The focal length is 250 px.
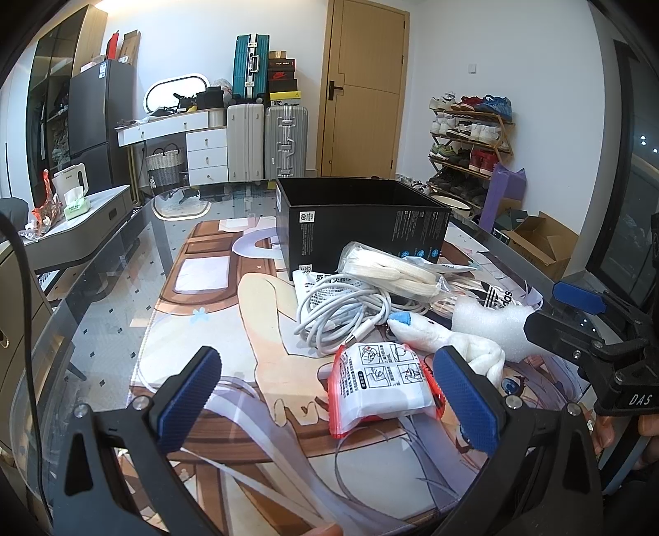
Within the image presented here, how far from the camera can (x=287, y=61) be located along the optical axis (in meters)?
1.56

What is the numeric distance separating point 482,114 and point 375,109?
1.39 meters

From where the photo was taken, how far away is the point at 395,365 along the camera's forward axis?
138mm

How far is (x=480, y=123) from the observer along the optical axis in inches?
50.43

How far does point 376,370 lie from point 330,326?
0.06 m

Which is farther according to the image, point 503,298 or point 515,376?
point 503,298

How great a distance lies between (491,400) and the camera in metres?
0.06

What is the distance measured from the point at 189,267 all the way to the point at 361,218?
0.19 meters

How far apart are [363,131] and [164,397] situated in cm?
281.9

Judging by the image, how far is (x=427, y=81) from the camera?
1.82m

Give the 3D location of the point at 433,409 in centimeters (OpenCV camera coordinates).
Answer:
(6.2, 8.1, 12.6)

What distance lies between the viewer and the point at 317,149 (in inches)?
93.40

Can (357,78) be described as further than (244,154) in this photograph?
Yes

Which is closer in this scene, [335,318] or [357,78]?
[335,318]

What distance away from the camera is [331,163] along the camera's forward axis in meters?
2.50

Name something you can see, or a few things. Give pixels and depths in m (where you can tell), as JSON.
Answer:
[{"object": "kettle", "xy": [72, 186]}, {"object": "bagged cream strap", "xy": [391, 272], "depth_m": 0.173}, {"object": "white foam strip", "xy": [490, 326], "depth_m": 0.155}, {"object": "white plush toy", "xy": [445, 340]}, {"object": "mat", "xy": [247, 330], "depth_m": 0.184}, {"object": "coiled white cable", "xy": [346, 313]}]

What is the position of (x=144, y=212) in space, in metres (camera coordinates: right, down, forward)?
(-0.377, -0.126, 0.407)

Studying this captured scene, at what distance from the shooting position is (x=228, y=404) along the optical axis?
130mm
